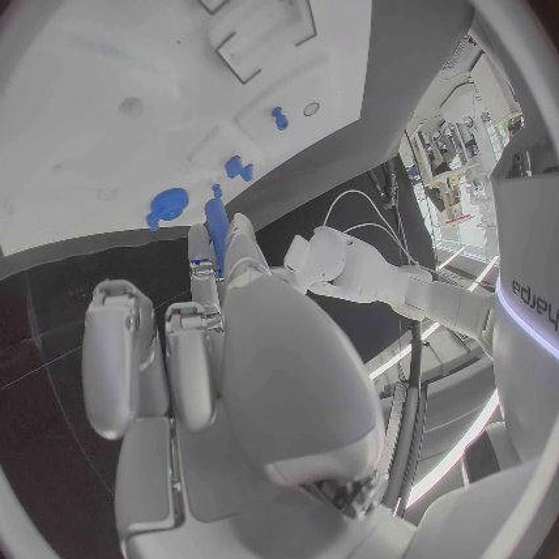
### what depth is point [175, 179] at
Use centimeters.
19.9 cm

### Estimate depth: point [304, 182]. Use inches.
18.7 in

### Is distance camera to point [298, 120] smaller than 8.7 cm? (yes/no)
No

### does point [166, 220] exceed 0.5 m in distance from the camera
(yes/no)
No

